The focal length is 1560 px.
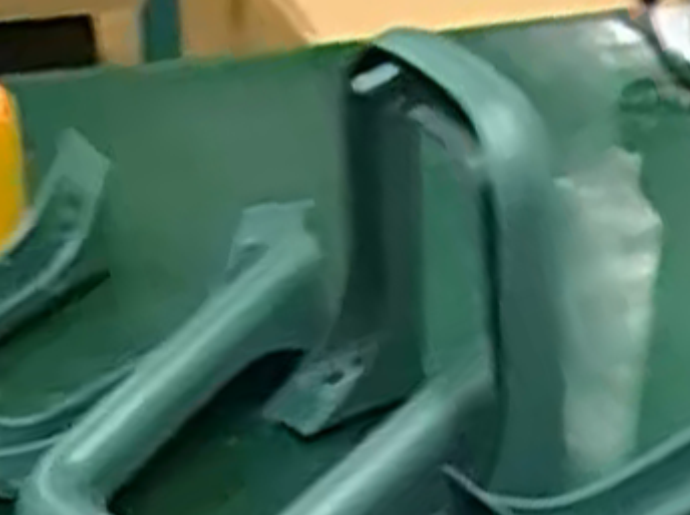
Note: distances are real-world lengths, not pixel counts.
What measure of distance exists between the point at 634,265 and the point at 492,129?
0.249 m

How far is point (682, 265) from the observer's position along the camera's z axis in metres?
0.693

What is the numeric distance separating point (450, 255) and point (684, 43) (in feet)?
1.528

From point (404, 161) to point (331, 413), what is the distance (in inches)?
4.27

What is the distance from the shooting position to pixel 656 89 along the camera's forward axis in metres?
0.861

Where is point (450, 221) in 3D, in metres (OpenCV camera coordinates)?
(0.034, -0.012, 0.501)

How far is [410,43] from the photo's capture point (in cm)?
49.2

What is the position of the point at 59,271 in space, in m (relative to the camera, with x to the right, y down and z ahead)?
(-0.118, 0.006, 0.651)

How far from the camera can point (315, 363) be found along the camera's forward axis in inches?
22.85

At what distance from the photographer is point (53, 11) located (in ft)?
8.826

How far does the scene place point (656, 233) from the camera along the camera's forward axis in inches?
28.33

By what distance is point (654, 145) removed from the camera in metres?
0.811

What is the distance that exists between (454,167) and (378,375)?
0.107 m

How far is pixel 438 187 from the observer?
498 mm

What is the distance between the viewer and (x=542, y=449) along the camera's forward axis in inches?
19.63

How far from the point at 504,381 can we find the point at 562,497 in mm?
43

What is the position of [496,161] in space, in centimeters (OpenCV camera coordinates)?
(4.5, -2.9, 46.8)
